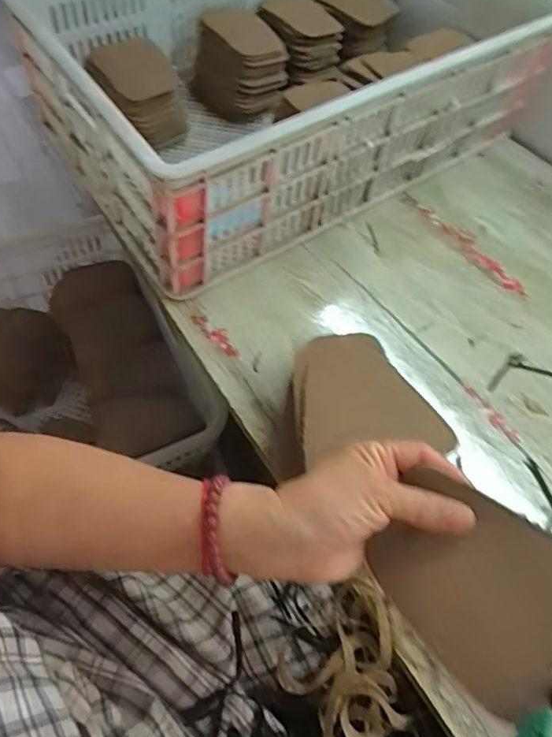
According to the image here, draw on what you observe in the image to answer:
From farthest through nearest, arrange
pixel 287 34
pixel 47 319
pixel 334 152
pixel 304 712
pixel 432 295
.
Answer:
pixel 47 319
pixel 287 34
pixel 432 295
pixel 334 152
pixel 304 712

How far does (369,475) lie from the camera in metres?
0.324

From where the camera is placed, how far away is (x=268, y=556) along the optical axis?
31.4 cm

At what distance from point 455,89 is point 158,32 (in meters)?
0.514

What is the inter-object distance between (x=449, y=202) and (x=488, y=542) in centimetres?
53.9

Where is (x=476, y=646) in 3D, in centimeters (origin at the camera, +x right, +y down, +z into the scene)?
(10.0, 13.9, 29.4)

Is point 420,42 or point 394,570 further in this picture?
point 420,42

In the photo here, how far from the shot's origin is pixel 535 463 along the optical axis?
52.1 centimetres

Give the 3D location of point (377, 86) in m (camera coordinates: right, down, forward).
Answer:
(0.101, -0.285, 0.494)

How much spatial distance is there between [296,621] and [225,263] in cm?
36.9

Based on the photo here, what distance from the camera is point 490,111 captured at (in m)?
0.692

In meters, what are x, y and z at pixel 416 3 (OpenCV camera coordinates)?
(0.218, -0.567, 0.751)

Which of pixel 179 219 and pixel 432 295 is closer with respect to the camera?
pixel 179 219

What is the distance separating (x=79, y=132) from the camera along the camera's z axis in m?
0.586

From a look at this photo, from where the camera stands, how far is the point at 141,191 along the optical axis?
0.494 meters

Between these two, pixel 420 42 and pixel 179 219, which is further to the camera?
pixel 420 42

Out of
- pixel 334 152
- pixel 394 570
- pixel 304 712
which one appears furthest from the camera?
pixel 334 152

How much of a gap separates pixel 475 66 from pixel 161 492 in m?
0.593

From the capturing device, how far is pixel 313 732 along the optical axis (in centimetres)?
43.1

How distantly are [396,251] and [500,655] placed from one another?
45.9 cm

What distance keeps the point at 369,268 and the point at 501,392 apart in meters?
0.199

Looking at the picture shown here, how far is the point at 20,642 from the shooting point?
25.3cm

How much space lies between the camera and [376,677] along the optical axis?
0.425 m
